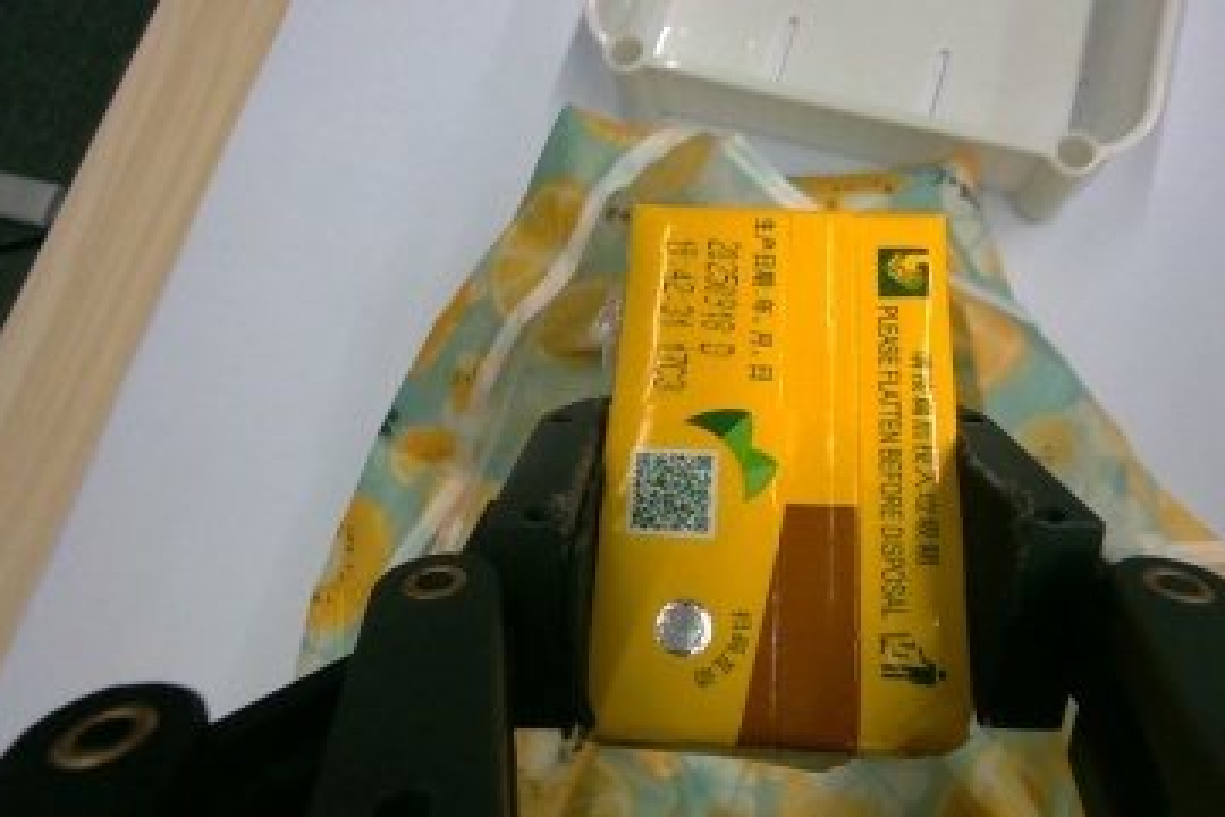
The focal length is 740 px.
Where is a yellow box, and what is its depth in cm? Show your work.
Pixel: (780, 580)
Edge pixels: (777, 746), (794, 212)
Size in the image = sqrt((794 - 777)^2 + (746 - 212)^2) = 534 px
Physical size: about 6.5 cm
Depth = focal length * physical size / size in the image = 740 * 6.5 / 534 = 9.0 cm
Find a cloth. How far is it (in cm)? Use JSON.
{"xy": [440, 468], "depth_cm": 25.9}
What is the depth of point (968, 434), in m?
0.09
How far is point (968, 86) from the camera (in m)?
0.30
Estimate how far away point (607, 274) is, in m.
0.26
